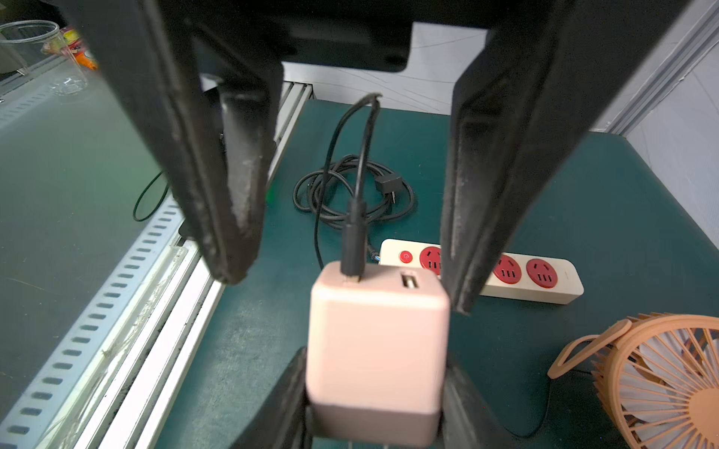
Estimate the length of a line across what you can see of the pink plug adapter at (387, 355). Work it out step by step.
Actual size: about 4.0 cm
Edges: (307, 348), (445, 360)
Apparent size = sqrt((445 - 307)^2 + (360 - 348)^2) = 139 px
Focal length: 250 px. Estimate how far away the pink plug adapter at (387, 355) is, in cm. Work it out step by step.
Depth = focal length * actual size / apparent size = 250 * 4.0 / 139 = 7.2 cm
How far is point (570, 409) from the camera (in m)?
0.267
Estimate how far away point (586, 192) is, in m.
0.481
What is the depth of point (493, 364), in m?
0.285
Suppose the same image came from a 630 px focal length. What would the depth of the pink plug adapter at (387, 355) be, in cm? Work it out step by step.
Depth = focal length * actual size / apparent size = 630 * 4.0 / 139 = 18.1 cm
